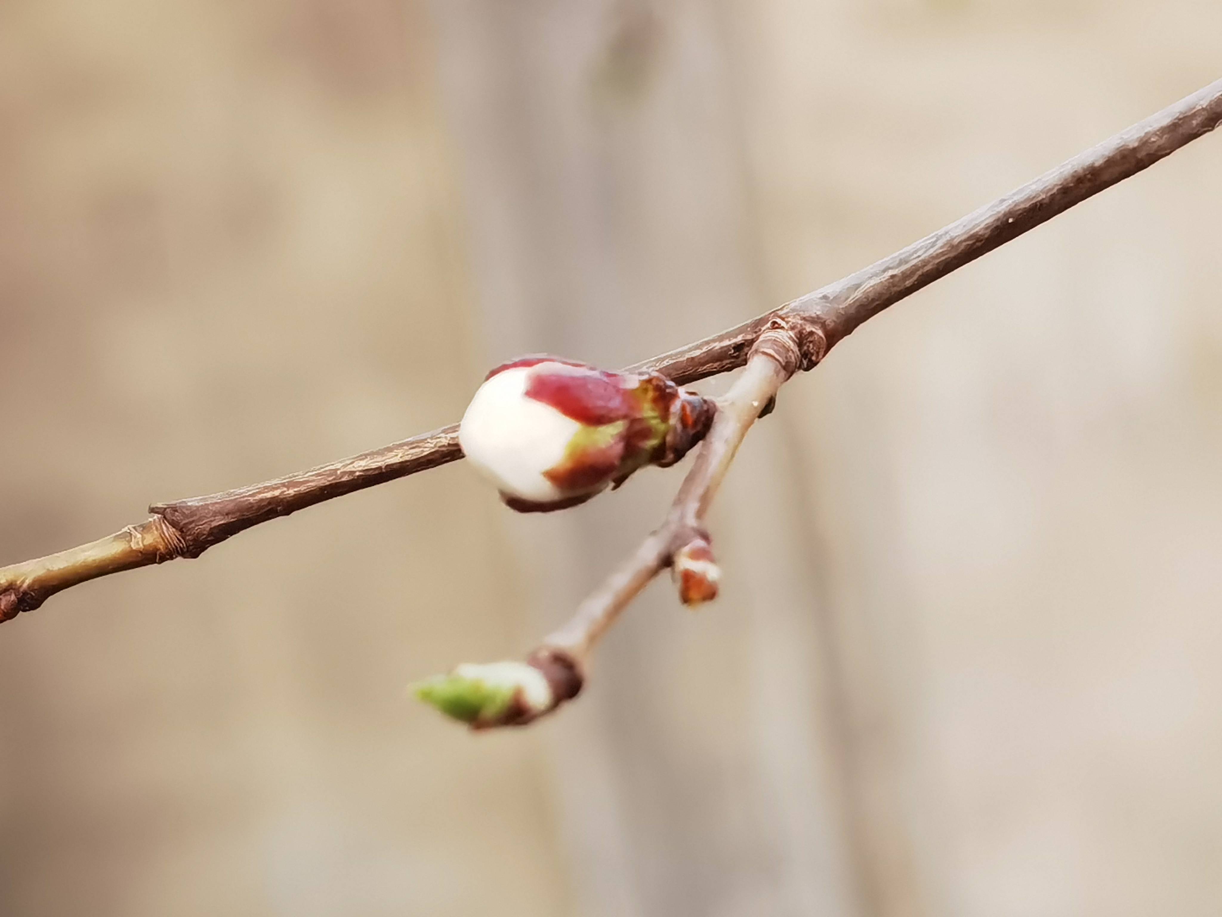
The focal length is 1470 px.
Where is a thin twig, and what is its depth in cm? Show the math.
Location: (687, 498)
Edges: (572, 657), (792, 339)
Span in the image = √((792 - 572)² + (657 - 339)²) = 387 px
Physical span ≈ 1.8 cm
Distance = focal length × physical span / span in the image = 1470 × 1.8 / 387 = 6.8 cm
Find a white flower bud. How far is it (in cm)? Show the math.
Location: (573, 428)
Edges: (458, 440), (710, 416)
Span in the image = √((710 - 458)² + (440 - 416)²) = 253 px
Physical span ≈ 1.4 cm
Distance = focal length × physical span / span in the image = 1470 × 1.4 / 253 = 8.1 cm
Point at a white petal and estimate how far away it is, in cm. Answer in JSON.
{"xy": [515, 437], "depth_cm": 7.9}
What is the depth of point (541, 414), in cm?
7.9
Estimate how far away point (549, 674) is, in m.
0.059
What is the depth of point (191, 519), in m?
0.099
